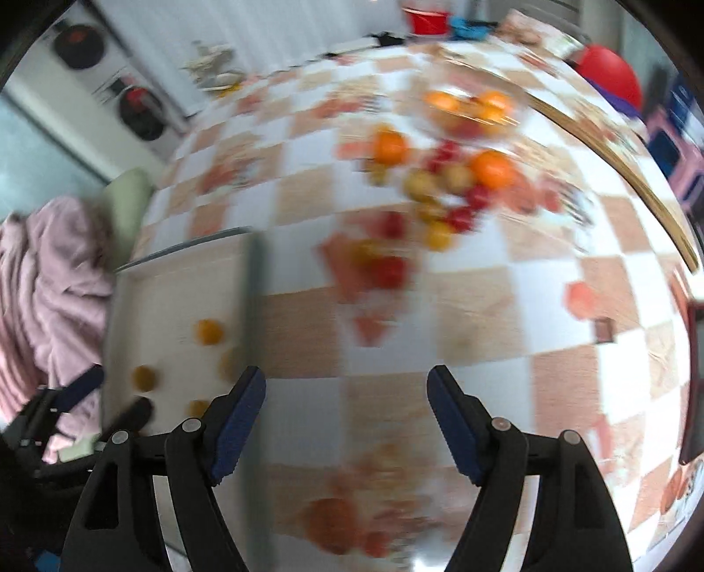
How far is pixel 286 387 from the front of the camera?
7.35 inches

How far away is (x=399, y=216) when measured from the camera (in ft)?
0.65

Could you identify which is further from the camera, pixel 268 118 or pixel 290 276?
pixel 268 118

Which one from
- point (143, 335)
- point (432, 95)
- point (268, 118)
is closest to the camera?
point (432, 95)

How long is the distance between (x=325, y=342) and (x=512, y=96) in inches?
12.14

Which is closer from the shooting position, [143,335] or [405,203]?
[405,203]

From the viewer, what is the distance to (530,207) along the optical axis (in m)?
0.18

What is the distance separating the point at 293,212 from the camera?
9.32 inches

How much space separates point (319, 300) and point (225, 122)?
376 millimetres

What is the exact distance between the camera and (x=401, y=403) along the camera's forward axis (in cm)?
16.3

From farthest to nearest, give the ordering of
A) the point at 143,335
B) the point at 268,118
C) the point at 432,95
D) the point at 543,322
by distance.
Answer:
the point at 268,118, the point at 143,335, the point at 432,95, the point at 543,322

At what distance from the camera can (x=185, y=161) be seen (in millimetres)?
337

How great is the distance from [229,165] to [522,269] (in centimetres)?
34.3

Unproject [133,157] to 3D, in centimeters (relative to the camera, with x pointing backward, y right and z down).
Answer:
(-86.1, -101.7, -68.9)

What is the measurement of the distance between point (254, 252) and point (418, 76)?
0.811 feet

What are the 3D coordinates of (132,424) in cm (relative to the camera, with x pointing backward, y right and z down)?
(-10.8, -12.4, 7.2)

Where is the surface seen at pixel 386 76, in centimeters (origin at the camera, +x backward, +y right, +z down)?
(-28.6, 5.9, -32.1)

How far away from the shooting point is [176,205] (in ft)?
0.99

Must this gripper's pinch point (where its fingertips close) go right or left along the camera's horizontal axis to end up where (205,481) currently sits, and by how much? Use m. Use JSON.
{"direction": "left", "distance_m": 0.037}

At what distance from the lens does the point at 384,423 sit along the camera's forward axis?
161mm

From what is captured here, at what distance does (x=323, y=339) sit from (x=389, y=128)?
0.662 feet

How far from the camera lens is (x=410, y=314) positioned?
18.0 cm

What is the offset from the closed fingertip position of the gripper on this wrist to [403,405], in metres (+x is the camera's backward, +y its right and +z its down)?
(-0.033, 0.036, 0.031)

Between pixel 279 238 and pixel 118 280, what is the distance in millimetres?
218

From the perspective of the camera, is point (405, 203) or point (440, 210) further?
point (405, 203)

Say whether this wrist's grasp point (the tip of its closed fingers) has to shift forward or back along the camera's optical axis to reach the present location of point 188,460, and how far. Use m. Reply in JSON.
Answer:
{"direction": "back", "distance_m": 0.074}

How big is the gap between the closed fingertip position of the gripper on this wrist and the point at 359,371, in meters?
0.05
